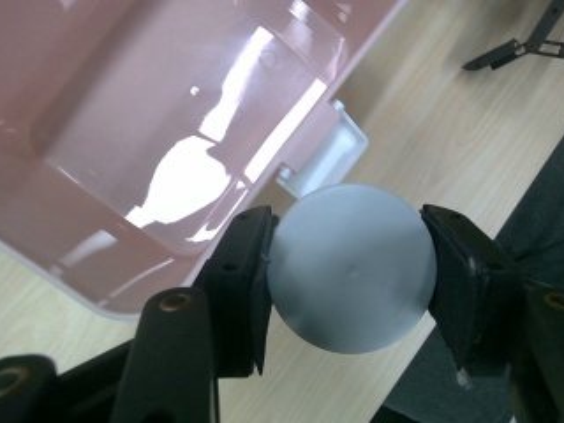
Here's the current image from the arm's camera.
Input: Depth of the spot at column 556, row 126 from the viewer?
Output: around 31 centimeters
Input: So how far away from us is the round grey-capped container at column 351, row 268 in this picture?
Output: around 9 centimeters
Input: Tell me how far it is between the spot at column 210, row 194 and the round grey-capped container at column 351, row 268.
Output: around 21 centimeters
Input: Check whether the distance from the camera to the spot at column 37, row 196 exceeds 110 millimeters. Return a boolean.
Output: true
